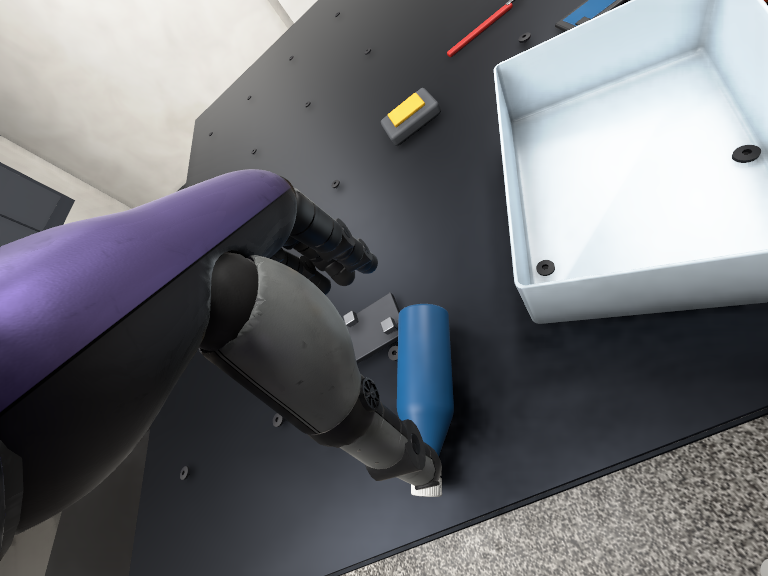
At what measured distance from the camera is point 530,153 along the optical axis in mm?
526

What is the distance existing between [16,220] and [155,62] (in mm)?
1699

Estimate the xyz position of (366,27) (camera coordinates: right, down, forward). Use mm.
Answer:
(-58, -862, 1087)

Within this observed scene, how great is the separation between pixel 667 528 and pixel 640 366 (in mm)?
881

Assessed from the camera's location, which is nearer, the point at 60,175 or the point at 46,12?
the point at 46,12

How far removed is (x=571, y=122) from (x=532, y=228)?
19.5 centimetres

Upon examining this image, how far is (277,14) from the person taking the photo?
2811mm

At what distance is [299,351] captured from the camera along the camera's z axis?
130 millimetres

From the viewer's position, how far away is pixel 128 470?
5.135ft

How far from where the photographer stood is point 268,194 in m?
0.167

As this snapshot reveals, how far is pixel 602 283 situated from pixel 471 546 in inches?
43.97

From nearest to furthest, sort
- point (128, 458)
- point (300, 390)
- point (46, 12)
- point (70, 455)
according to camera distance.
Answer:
point (70, 455) < point (300, 390) < point (128, 458) < point (46, 12)

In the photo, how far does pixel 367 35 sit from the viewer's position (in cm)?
105.5

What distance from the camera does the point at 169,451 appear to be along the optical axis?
678mm

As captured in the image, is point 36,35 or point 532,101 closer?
point 532,101

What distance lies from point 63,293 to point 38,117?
4326 millimetres

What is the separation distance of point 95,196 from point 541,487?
4503 millimetres

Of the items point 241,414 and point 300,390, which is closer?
point 300,390

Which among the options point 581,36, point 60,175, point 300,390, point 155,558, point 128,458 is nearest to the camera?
point 300,390

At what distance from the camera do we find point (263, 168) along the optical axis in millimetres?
1031

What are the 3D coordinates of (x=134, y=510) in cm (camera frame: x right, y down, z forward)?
(-107.9, 96.3, 142.1)

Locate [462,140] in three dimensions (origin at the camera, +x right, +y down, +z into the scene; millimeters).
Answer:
(149, -281, 624)

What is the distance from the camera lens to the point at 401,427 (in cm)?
19.2
